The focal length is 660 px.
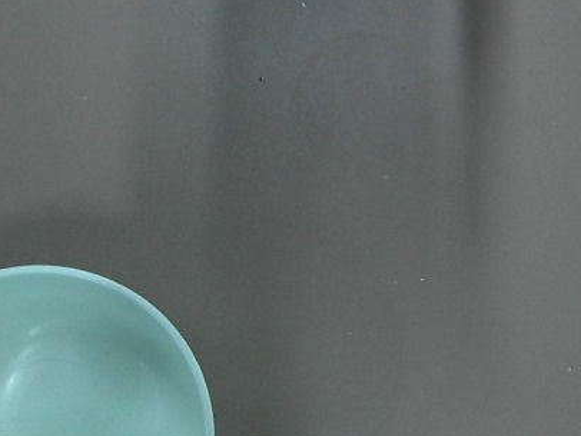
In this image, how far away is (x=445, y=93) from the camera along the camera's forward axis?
0.323m

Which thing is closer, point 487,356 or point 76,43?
point 487,356

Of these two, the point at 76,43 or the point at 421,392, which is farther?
the point at 76,43

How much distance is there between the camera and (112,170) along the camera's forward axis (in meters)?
0.323

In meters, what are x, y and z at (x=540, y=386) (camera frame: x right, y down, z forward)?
(0.119, 0.081, 0.307)

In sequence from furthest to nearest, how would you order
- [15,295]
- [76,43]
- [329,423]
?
1. [76,43]
2. [329,423]
3. [15,295]

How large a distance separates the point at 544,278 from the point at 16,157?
0.853 ft

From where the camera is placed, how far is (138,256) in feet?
1.047

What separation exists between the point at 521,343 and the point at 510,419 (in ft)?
0.118

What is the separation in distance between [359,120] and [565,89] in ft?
0.346

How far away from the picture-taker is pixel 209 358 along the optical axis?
0.313m

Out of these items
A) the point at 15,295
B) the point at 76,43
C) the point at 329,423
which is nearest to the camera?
the point at 15,295

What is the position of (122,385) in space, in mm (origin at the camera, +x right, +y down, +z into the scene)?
(-76, 76, 306)

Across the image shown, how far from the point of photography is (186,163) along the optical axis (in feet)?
1.060

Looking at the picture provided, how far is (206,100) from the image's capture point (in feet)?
1.069

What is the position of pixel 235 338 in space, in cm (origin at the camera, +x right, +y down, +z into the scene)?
(-2.6, 5.7, 31.4)

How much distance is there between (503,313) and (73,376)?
0.201 m

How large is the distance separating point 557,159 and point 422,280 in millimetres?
91

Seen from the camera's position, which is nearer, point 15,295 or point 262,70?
point 15,295

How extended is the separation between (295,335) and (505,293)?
103mm

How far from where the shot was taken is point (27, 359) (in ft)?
1.004

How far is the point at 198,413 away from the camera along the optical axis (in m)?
0.263

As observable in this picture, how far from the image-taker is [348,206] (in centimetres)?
31.9
